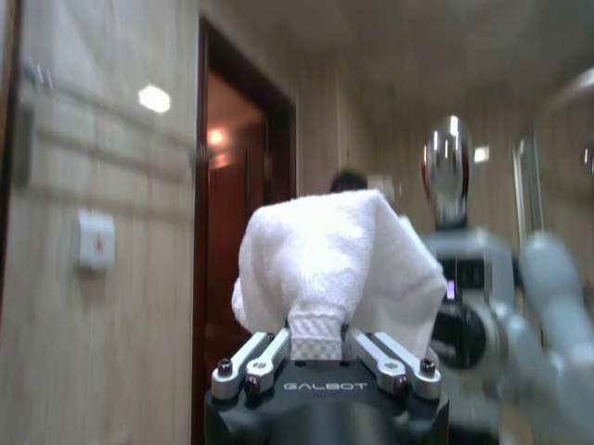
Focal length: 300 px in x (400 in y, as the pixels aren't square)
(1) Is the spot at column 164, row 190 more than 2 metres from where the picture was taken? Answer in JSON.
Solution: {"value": false}
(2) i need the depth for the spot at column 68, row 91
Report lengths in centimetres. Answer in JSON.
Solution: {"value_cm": 87.4}
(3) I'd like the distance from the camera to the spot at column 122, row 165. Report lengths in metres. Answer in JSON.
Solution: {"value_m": 1.007}
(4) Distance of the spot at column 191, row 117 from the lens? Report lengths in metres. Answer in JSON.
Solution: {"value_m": 1.275}
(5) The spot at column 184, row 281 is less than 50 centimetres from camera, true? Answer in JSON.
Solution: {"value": false}
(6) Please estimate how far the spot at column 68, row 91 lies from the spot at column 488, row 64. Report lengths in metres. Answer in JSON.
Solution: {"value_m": 2.388}
